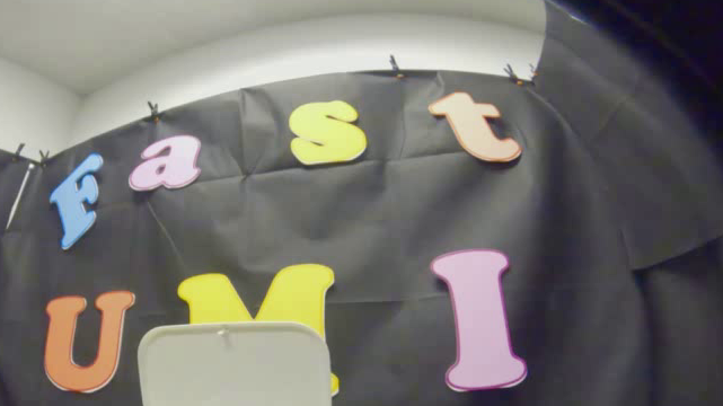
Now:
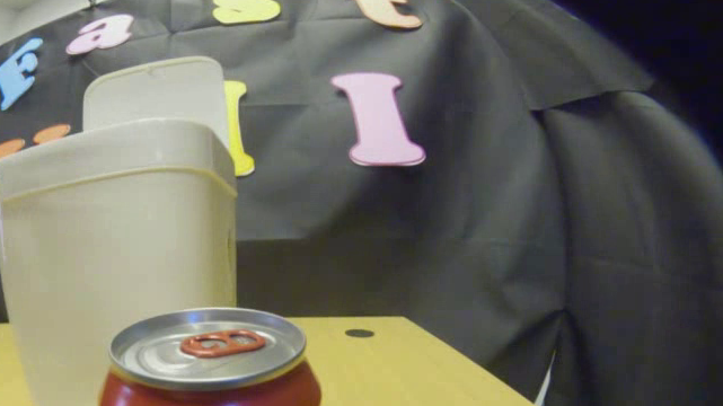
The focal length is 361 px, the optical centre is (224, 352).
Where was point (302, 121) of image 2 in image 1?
[396, 326]
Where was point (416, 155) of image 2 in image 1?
[517, 372]
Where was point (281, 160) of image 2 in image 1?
[370, 382]
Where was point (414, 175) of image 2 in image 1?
[511, 392]
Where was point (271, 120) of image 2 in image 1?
[361, 323]
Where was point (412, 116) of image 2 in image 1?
[515, 313]
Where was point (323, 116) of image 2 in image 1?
[419, 320]
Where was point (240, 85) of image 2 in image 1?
[328, 271]
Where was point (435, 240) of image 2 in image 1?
out of view
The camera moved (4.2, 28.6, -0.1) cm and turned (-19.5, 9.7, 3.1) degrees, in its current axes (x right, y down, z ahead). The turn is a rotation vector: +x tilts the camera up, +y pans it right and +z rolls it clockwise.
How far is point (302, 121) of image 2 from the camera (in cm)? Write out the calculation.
Same point in image 1: (396, 326)
Lens distortion: too large to triangulate
Estimated depth ≈ 60.9 cm
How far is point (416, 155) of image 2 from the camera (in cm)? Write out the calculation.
Same point in image 1: (517, 372)
Lens distortion: too large to triangulate
Estimated depth ≈ 55.5 cm
